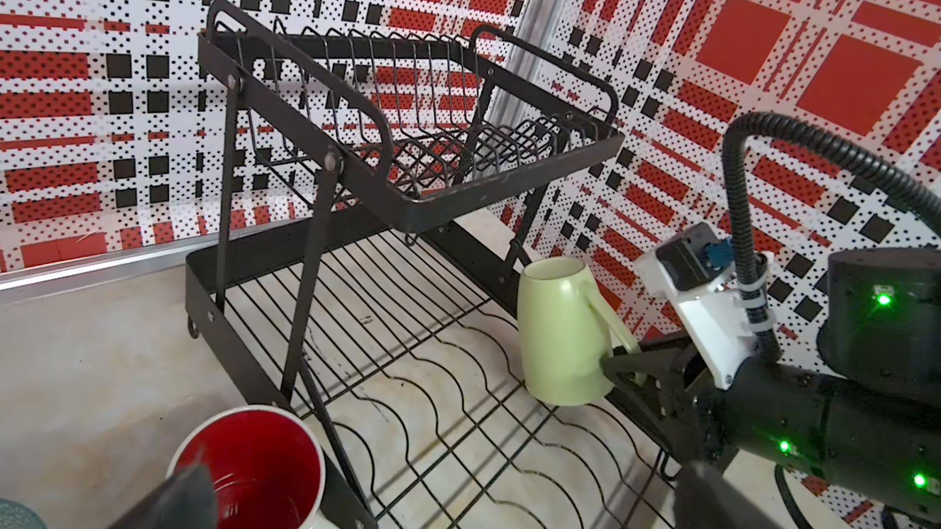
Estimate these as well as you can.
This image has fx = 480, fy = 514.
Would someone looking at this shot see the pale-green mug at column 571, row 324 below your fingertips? no
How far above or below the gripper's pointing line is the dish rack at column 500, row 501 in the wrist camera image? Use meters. 0.270m down
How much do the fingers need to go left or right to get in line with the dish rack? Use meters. 0.049m right
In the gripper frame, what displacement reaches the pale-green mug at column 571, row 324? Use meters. 0.112m right, 0.168m down, 0.262m forward
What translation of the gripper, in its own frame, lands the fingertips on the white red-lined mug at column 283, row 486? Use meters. 0.104m left, 0.205m down, 0.147m forward
